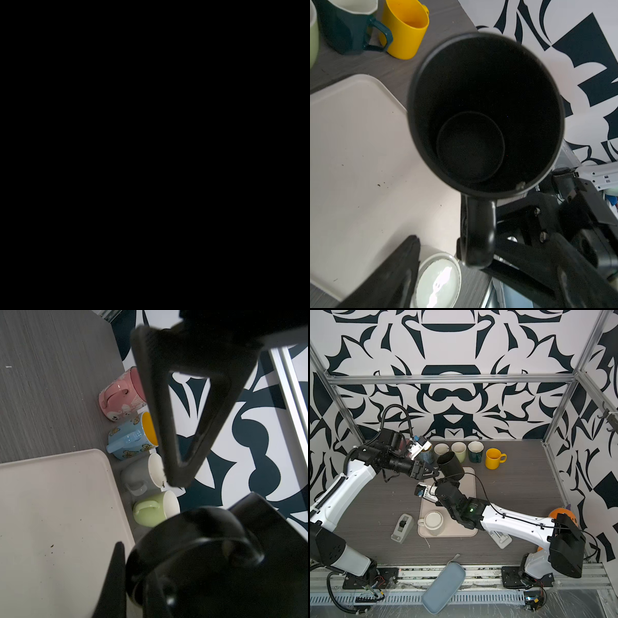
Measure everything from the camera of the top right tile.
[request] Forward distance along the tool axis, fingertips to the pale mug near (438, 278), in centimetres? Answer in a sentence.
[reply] The approach-axis offset between the TCP and the pale mug near (438, 278) is 8.5 centimetres.
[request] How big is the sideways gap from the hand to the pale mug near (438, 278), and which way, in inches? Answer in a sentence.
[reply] In the left-right direction, the pale mug near (438, 278) is displaced from the claw by 2.5 inches left.
